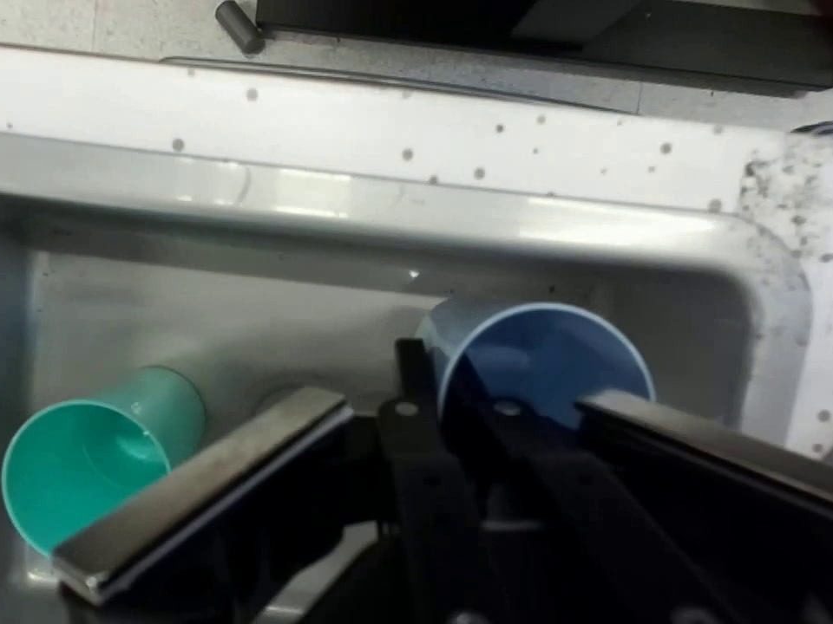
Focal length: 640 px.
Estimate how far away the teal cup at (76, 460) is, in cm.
21.3
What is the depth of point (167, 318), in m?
0.24
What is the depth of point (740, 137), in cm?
15.8
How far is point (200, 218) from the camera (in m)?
0.18
